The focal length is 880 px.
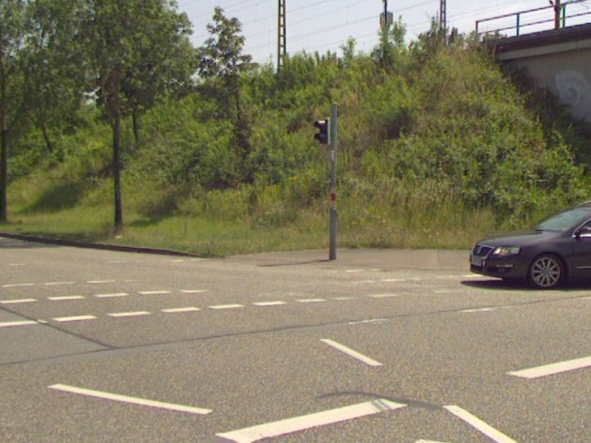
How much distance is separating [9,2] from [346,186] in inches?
599

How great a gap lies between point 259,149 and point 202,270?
58.4 ft

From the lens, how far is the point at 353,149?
29.9m

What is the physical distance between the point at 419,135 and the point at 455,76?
506cm

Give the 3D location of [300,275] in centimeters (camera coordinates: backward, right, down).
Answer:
(-1616, 9, 95)

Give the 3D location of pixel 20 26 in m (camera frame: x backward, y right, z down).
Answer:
(-32.93, -10.24, -7.02)

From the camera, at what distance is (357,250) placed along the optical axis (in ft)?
70.8

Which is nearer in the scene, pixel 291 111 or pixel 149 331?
pixel 149 331

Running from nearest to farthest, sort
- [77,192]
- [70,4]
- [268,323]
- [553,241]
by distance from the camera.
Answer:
1. [268,323]
2. [553,241]
3. [70,4]
4. [77,192]

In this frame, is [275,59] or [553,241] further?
[275,59]

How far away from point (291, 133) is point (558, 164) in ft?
37.1

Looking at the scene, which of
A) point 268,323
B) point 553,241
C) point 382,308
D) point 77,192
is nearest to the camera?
point 268,323

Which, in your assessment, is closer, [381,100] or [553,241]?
[553,241]

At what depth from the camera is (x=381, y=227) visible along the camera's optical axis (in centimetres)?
2362

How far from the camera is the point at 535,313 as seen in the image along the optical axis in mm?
11127

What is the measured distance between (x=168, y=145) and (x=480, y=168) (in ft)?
66.3

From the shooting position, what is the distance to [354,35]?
39590 mm

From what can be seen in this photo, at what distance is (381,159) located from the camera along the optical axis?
90.7 ft

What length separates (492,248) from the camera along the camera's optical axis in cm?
1546

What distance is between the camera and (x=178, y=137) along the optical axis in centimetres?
4333

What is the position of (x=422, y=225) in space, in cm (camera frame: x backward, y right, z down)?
(-2384, 344, 12)

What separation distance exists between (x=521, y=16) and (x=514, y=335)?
2578cm

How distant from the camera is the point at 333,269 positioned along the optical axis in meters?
17.6
